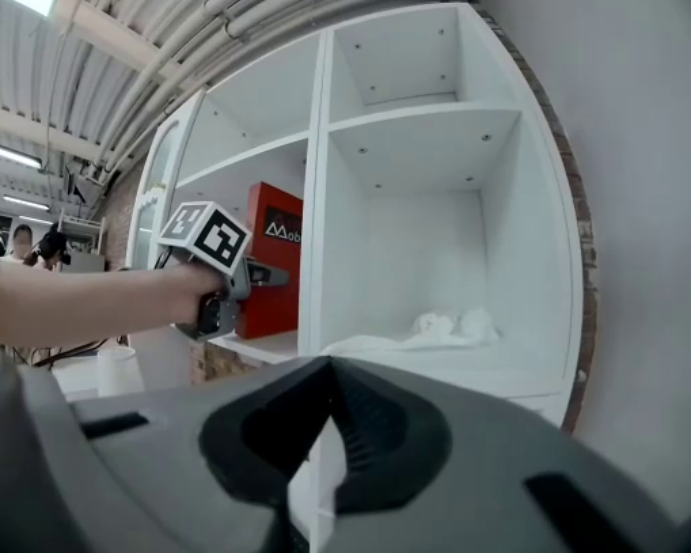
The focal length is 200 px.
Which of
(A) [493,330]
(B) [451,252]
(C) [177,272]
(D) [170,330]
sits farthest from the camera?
(D) [170,330]

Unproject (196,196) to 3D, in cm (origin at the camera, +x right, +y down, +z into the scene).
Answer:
(-38.1, -19.9, 42.8)

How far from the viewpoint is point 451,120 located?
20.1 centimetres

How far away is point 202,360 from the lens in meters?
0.743

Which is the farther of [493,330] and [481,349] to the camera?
[493,330]

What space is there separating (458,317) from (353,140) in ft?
1.244

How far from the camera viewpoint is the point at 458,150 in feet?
0.852

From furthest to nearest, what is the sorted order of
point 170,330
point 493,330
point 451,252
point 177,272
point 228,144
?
point 170,330
point 228,144
point 451,252
point 493,330
point 177,272

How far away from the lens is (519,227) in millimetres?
229

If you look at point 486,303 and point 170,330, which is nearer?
point 486,303

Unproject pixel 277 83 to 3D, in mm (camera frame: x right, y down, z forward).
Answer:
(-179, -508, 395)

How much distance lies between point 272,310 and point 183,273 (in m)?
0.171

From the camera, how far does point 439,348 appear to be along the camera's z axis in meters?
0.235

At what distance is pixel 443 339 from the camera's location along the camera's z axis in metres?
0.242

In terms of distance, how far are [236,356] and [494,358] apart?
29.57 inches

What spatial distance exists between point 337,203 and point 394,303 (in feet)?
0.841

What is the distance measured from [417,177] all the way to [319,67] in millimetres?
272

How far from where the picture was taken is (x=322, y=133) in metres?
0.244

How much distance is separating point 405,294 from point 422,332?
126 millimetres

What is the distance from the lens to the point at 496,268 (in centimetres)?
32.5

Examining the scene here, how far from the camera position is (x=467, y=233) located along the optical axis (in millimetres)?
390

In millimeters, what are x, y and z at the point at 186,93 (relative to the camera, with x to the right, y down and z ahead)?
(-1013, -1146, 798)
